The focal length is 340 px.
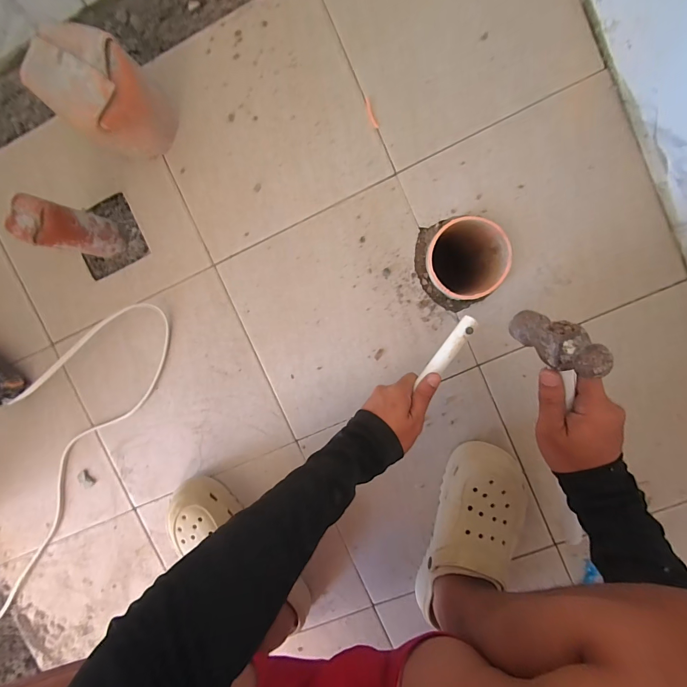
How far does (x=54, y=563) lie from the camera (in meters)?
0.574

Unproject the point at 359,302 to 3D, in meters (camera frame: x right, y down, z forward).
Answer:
(0.023, -0.061, 0.495)

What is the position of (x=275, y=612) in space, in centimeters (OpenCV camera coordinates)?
(-5.8, 22.7, 28.4)

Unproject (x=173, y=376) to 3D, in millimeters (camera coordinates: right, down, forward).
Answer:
(-267, 51, 526)

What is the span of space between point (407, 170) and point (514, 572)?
61.7 cm

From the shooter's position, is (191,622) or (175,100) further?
(175,100)

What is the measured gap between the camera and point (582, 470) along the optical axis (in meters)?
0.321

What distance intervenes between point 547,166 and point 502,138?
71 mm

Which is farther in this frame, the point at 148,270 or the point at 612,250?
the point at 148,270

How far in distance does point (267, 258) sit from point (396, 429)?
30.9cm

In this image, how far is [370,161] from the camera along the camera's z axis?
1.558 ft

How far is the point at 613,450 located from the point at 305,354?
37.9 cm

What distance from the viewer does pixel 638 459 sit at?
483mm

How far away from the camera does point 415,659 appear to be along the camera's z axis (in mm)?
317

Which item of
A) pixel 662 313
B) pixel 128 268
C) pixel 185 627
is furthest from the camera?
pixel 128 268

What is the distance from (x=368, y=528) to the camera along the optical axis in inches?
20.91

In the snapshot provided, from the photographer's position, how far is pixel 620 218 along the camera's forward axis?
0.454 m

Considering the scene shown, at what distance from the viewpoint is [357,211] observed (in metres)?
0.483

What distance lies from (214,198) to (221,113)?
11.3cm

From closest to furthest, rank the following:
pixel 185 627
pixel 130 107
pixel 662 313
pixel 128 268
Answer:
pixel 185 627 < pixel 130 107 < pixel 662 313 < pixel 128 268

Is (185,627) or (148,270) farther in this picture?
(148,270)

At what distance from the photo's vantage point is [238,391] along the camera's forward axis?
0.527 m

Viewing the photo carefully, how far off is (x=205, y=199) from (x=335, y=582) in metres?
0.635
